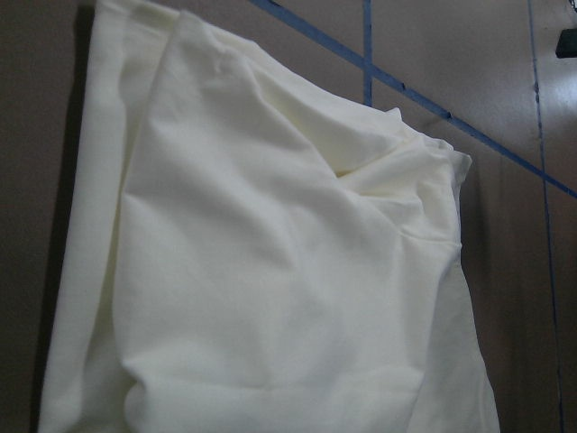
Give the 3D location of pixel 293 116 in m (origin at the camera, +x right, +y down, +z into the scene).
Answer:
(0.002, -0.056, 0.230)

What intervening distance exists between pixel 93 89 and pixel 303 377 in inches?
6.15

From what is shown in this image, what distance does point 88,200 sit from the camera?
0.560ft

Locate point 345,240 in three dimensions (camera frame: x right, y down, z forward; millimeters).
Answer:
(33, 12, 244)

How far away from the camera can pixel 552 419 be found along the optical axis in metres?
0.51

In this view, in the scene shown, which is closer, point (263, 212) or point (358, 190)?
point (263, 212)

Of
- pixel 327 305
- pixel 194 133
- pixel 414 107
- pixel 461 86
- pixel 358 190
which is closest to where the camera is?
pixel 194 133

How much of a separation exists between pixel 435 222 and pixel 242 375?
0.20 metres

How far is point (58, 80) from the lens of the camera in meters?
0.17

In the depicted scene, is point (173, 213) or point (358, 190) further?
point (358, 190)

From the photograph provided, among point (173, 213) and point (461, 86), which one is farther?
point (461, 86)

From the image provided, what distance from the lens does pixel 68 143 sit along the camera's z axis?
0.17 metres

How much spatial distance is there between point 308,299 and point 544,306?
45.3 centimetres

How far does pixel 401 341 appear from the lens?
10.22 inches

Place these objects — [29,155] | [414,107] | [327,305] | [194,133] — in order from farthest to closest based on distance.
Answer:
[414,107] → [327,305] → [194,133] → [29,155]

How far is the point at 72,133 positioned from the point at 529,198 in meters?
0.54

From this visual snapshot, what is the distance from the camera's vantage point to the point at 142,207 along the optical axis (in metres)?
0.17

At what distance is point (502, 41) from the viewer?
0.53 meters

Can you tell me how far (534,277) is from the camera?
1.687 ft

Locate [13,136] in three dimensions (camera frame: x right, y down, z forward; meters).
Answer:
(-0.105, -0.032, 0.160)

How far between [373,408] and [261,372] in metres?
0.08

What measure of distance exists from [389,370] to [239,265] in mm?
118

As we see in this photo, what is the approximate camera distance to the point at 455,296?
14.46 inches
